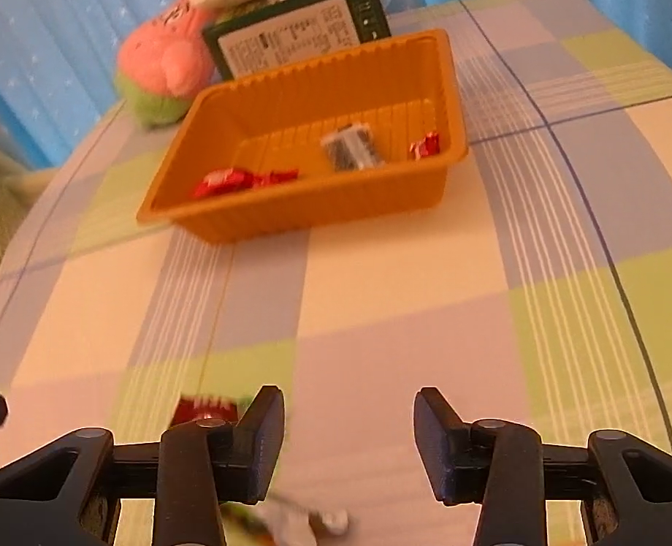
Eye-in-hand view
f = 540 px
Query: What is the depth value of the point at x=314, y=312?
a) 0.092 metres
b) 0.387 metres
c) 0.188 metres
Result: b) 0.387 metres
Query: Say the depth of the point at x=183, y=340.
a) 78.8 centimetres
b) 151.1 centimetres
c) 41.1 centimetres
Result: c) 41.1 centimetres
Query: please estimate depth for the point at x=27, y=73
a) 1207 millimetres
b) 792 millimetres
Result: a) 1207 millimetres
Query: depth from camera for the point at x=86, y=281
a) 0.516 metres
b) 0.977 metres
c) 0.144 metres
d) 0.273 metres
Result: a) 0.516 metres
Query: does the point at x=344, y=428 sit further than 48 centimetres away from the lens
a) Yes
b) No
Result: b) No
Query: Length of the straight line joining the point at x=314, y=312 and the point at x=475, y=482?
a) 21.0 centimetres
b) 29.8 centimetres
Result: b) 29.8 centimetres
